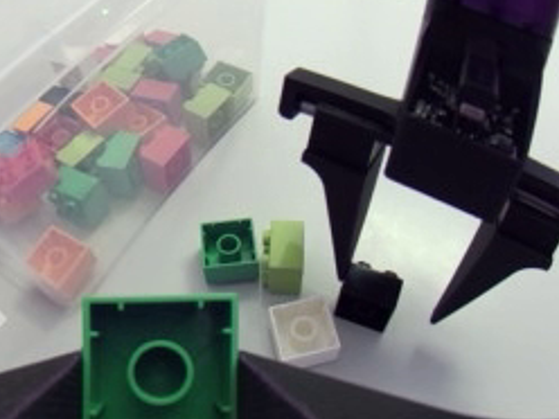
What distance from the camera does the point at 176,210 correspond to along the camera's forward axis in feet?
1.095

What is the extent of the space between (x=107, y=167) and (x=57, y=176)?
34 millimetres

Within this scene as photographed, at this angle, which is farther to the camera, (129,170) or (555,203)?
(129,170)

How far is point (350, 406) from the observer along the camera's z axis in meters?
0.067

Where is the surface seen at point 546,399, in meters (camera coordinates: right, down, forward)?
(0.165, 0.107, 0.260)

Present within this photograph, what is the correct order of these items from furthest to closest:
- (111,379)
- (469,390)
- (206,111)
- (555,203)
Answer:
1. (206,111)
2. (469,390)
3. (555,203)
4. (111,379)

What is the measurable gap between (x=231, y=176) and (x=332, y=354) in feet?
0.481

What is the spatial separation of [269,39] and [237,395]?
401 millimetres

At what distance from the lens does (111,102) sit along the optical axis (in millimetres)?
218

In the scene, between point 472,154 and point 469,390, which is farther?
point 469,390

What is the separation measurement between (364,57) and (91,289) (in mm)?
300

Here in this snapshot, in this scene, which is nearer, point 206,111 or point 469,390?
point 469,390

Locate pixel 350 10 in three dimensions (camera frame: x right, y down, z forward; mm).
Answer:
(78, -196, 481)

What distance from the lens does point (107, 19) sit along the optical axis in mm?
177

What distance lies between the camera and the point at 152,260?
0.312 meters

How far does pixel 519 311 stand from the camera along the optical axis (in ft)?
0.964

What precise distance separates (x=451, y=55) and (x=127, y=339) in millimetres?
145

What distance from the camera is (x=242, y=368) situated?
9.4 centimetres

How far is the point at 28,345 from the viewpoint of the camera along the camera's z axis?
0.894ft

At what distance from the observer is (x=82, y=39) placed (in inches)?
6.74

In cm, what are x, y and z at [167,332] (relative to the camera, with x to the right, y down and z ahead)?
(-2.2, 2.5, 10.1)

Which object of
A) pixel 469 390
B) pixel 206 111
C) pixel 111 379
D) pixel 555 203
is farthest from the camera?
pixel 206 111

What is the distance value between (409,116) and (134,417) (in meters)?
0.119
